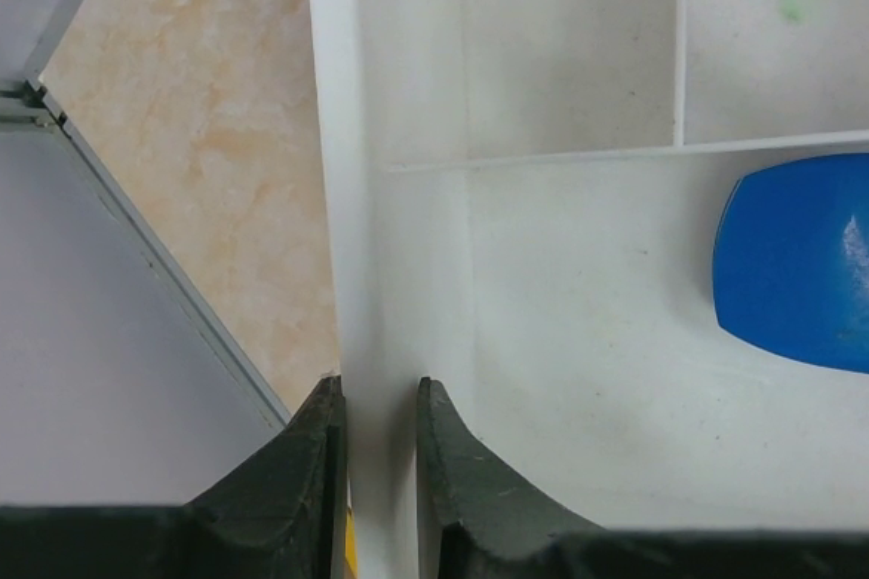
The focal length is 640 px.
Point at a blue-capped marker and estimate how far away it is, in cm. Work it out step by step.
Pixel: (856, 263)
Endpoints: (855, 155), (855, 370)
Apparent span = 370 - 155 = 215 px
Real span ~ 4.2 cm
Depth = focal length * real span / apparent span = 640 * 4.2 / 215 = 12.5 cm
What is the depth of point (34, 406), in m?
0.413
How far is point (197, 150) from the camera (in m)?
0.455
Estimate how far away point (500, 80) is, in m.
0.160
